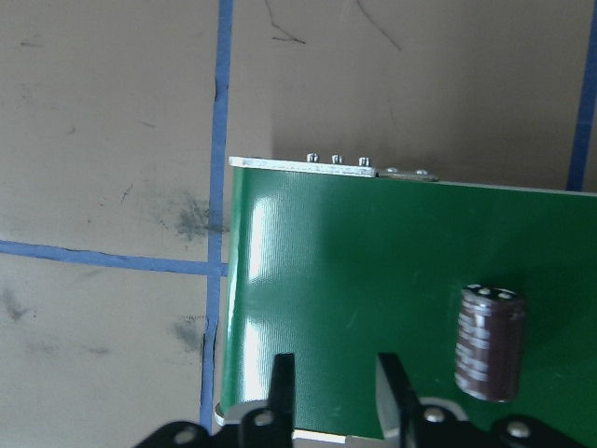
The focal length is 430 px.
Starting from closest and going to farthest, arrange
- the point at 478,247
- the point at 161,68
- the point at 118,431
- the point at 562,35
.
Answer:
the point at 478,247
the point at 562,35
the point at 161,68
the point at 118,431

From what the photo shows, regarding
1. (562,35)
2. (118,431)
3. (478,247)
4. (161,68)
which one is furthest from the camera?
(118,431)

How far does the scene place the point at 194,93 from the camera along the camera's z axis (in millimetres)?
307

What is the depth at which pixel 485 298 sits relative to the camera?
215 mm

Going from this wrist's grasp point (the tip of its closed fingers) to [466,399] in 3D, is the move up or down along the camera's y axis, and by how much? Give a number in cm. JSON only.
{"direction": "down", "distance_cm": 4.1}

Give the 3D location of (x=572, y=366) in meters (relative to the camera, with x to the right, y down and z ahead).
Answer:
(0.146, 0.078, 0.233)

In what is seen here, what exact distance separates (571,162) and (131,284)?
324 mm

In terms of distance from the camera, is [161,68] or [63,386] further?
[63,386]

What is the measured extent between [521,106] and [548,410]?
18.5 cm

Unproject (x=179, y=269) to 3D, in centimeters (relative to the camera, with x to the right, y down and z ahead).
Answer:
(-9.3, 3.5, 32.6)

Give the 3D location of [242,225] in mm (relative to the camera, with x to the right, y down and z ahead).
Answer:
(-33, 1, 242)

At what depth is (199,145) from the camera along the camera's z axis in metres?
0.31

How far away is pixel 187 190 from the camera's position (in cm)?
31.7

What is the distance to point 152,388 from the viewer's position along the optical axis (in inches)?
13.49

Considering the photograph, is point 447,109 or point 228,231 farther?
point 228,231

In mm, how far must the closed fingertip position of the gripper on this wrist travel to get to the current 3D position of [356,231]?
94

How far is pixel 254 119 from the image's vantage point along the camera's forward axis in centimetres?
30.4

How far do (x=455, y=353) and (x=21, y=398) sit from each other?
35.0 centimetres

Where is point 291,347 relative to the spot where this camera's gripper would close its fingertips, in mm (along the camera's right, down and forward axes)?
(-18, 13, 88)

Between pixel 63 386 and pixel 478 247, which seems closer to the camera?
pixel 478 247

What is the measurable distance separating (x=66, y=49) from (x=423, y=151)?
0.877 feet

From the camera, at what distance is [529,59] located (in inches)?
10.94

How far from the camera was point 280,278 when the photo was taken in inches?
9.60

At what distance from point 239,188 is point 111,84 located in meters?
0.15

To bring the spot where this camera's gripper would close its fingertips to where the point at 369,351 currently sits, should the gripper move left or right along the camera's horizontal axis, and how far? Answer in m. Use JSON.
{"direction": "right", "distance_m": 0.026}

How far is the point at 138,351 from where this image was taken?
0.34 m

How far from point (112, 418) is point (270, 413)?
0.30 metres
